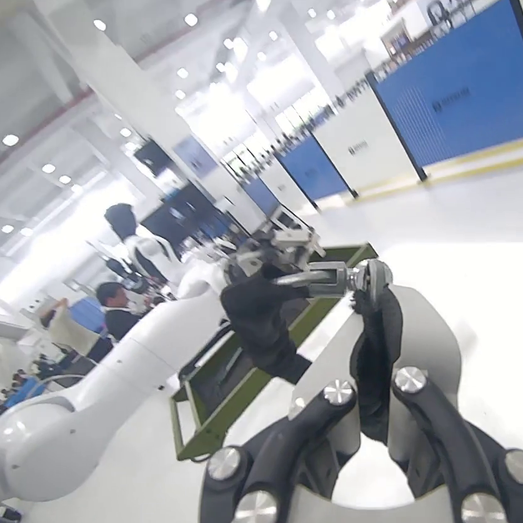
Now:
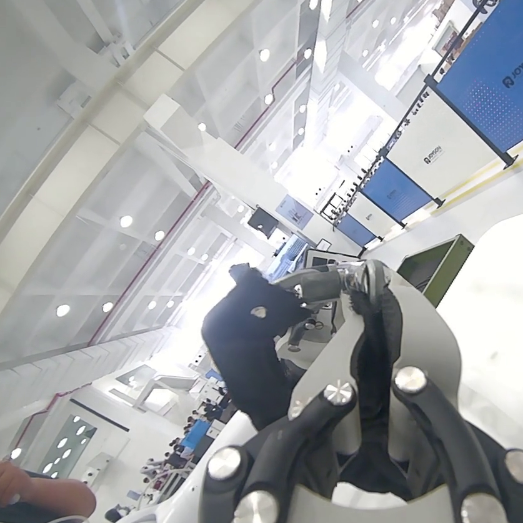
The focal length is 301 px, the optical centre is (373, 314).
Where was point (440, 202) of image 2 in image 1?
[355, 194]
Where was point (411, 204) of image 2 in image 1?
[327, 187]
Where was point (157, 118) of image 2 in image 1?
[48, 2]
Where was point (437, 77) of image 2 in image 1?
[378, 76]
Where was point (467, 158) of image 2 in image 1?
[387, 160]
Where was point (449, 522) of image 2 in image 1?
on the gripper
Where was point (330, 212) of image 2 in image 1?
[238, 168]
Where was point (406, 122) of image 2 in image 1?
[340, 104]
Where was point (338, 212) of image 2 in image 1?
[248, 172]
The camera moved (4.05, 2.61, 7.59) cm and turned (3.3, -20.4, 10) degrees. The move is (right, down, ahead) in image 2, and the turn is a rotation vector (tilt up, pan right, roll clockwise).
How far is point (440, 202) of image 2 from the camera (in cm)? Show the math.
Same point in image 1: (355, 194)
Lens distortion: small
With the camera's turn undone = (355, 194) rotated by (-3.3, 20.4, -10) degrees = (444, 206)
Disparity in x = 444 − 440 = 4 px, too small to triangulate
Depth ≈ 418.5 cm
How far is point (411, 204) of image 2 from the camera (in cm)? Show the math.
Same point in image 1: (327, 187)
Lens distortion: small
With the camera's turn undone = (327, 187) rotated by (-3.3, 20.4, -10) degrees = (415, 208)
Disparity in x = 415 − 411 = 4 px, too small to triangulate
Depth ≈ 457.2 cm
